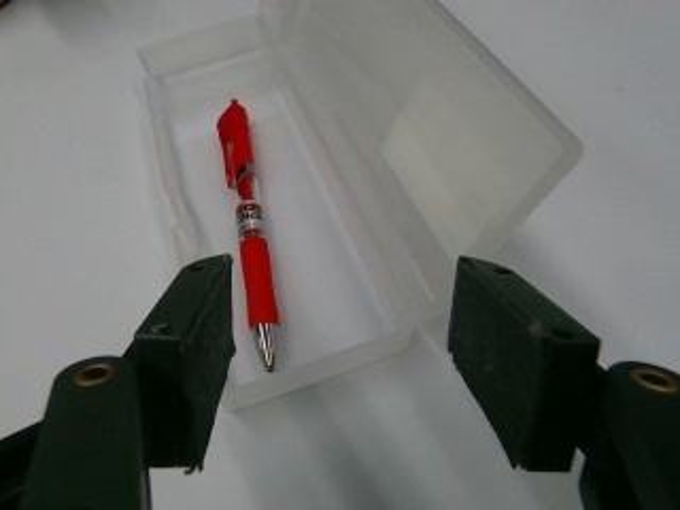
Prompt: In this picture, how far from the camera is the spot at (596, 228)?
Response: I'd say 0.193m.

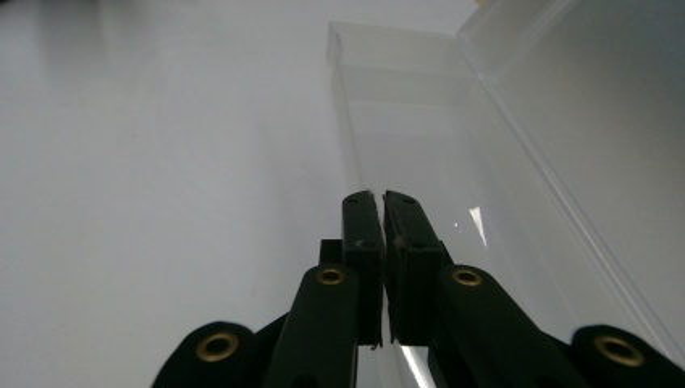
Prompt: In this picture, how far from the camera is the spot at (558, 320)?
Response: I'd say 0.132m.

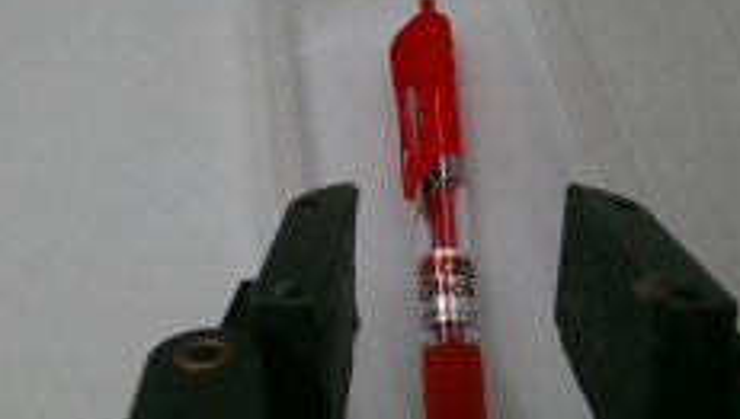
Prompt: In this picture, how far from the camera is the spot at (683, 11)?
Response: I'd say 0.176m.

